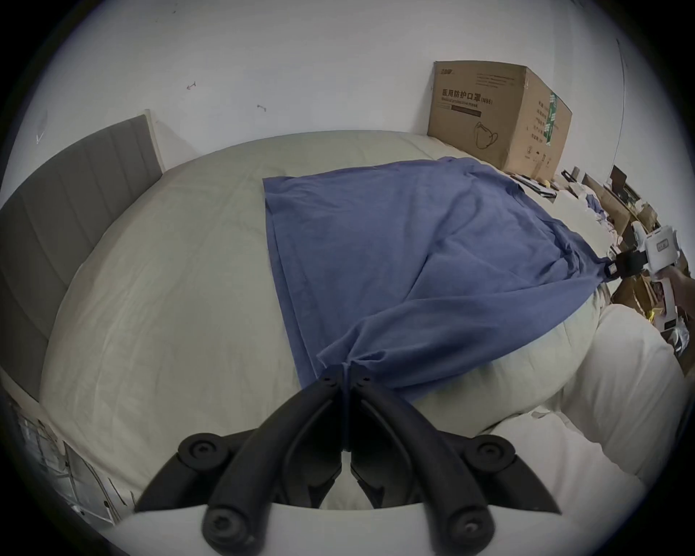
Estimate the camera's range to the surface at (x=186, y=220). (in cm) 28.9
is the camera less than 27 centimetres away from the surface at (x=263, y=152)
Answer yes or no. no
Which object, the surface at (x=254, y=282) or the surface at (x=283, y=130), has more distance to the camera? surface at (x=283, y=130)
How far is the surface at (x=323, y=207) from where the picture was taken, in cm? 28.0
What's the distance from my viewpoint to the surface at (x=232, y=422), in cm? 10.8
